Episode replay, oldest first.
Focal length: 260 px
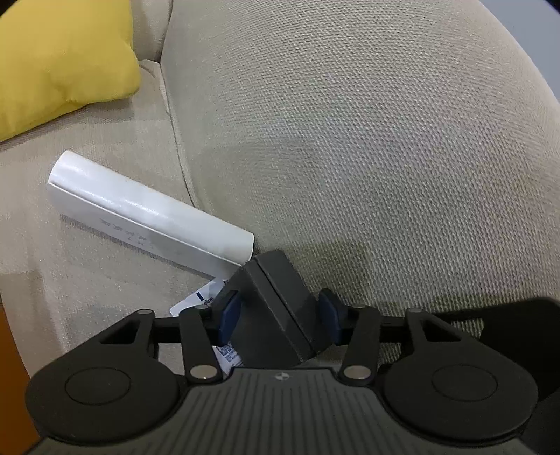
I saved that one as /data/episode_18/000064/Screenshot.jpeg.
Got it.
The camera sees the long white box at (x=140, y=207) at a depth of 12.6 centimeters.
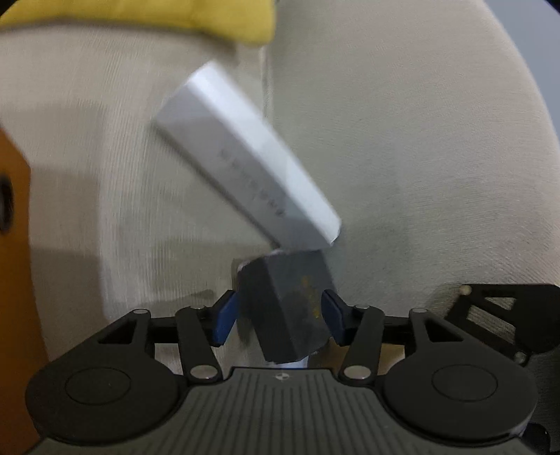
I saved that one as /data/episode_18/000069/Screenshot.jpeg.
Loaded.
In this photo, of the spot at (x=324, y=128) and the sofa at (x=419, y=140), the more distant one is the spot at (x=324, y=128).
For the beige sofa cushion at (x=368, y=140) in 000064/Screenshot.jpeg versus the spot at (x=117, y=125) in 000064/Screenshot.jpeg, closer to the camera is the beige sofa cushion at (x=368, y=140) in 000064/Screenshot.jpeg.
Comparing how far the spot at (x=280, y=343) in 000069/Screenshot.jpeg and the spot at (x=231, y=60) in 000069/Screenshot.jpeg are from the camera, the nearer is the spot at (x=280, y=343) in 000069/Screenshot.jpeg.
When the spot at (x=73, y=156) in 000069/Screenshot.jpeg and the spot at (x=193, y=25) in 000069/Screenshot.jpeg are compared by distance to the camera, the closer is the spot at (x=73, y=156) in 000069/Screenshot.jpeg.
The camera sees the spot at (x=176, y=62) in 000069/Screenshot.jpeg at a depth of 15.3 centimeters.
